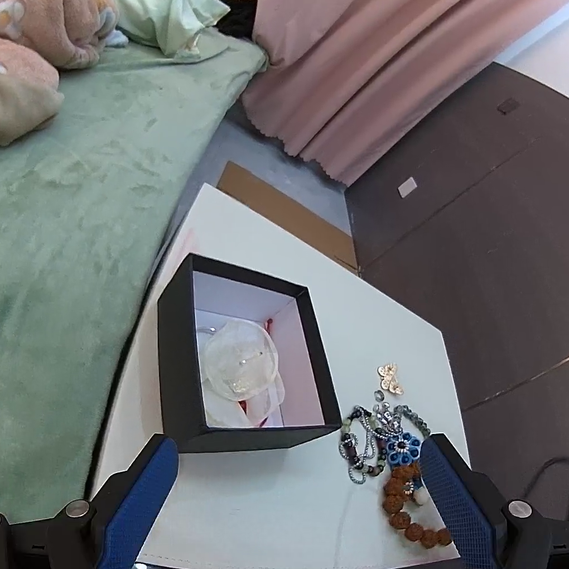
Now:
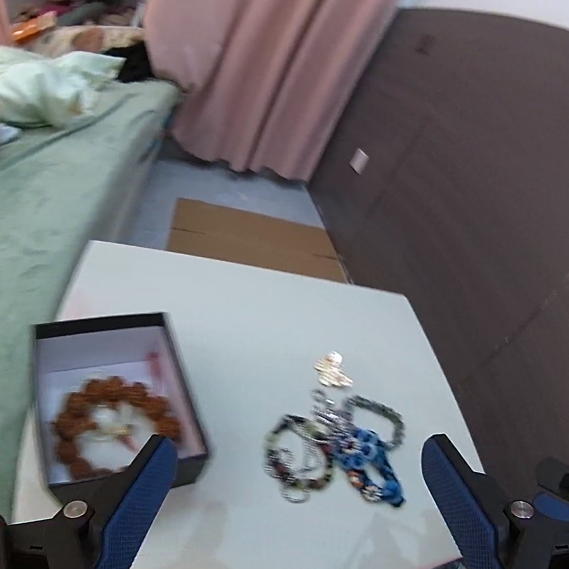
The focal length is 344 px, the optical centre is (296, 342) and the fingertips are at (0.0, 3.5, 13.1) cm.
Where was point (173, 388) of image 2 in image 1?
[298, 359]
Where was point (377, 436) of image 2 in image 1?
[418, 443]
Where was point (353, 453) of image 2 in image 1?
[402, 452]
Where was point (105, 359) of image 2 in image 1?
[230, 310]
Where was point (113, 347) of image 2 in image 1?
[242, 302]
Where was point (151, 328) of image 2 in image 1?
[286, 296]
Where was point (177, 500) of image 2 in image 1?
[271, 462]
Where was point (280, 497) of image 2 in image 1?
[348, 476]
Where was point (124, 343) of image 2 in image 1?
[254, 301]
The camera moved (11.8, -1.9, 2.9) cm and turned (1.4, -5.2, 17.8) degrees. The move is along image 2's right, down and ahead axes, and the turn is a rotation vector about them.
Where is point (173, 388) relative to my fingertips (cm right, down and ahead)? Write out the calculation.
Match in image 1: (298, 359)
Lens distortion: small
Without the rotation = (298, 359) rotated by (-1.4, 5.2, -17.8) degrees = (335, 361)
Shift in x = 335 - 173 = 162 px
Pixels from centre = 335 - 296 = 39 px
Depth = (focal length * move right - pixels from centre * move ahead) / shift = (344 * 11.8 - 39 * 2.9) / 162 = (4059.2 - 113.1) / 162 = 3946.1 / 162 = 24.4 cm
Right of the camera: about -9.2 cm
Down from the camera: about 3.5 cm
Offset = (right, down, depth) - fingertips = (-9.2, 3.5, 24.4) - (0.0, 3.5, 13.1) = (-9.2, 0.0, 11.3) cm
Is that point where the fingertips would close? no
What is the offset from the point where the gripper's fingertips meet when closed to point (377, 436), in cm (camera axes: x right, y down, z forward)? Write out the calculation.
Match in image 1: (418, 443)
Lens distortion: too large to triangulate
Depth: about 30.4 cm
Right of the camera: about 7.5 cm
Down from the camera: about 8.7 cm
Offset = (right, down, depth) - fingertips = (7.5, 8.7, 30.4) - (0.0, 3.5, 13.1) = (7.5, 5.2, 17.3) cm
Is that point where the fingertips would close? no
